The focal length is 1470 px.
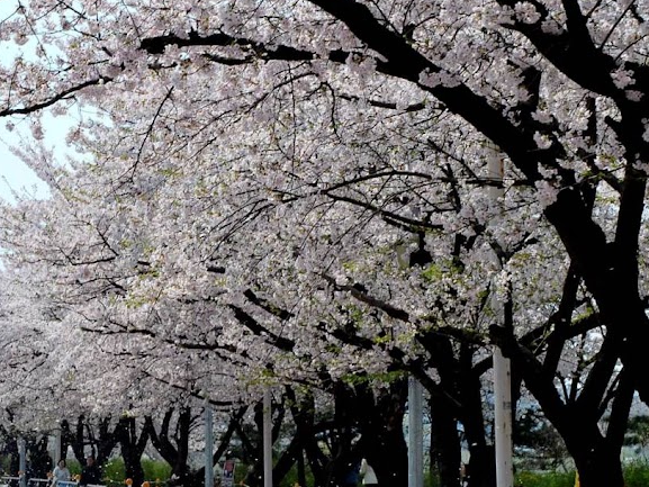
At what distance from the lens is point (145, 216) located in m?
21.8

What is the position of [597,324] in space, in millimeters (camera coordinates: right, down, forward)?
(3212, 952, 17748)

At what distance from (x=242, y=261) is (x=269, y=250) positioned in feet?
3.89

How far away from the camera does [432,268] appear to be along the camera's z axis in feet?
57.1

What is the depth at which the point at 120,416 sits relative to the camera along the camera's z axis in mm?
47555

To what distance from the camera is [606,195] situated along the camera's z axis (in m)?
16.7

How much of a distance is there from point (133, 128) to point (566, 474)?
15.7 metres

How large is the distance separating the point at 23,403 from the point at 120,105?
39.8m

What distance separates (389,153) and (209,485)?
2319 cm

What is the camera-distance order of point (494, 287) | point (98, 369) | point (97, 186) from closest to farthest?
1. point (494, 287)
2. point (97, 186)
3. point (98, 369)

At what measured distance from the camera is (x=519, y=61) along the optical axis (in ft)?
39.0

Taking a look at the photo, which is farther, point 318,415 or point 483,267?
point 318,415

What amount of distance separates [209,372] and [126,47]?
24030 millimetres

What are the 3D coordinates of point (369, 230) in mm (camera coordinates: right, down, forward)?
(540, -164, 17922)

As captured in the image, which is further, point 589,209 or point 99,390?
point 99,390

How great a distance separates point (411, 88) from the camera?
14.7m

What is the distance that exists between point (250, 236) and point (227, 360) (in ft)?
33.7

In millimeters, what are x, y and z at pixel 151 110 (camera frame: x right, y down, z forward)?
(-1663, -1277, 14082)

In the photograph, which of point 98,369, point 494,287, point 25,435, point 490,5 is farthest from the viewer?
point 25,435

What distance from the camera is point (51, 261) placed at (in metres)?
28.0

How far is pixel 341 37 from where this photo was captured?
1053 centimetres

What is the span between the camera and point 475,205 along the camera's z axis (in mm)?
16079
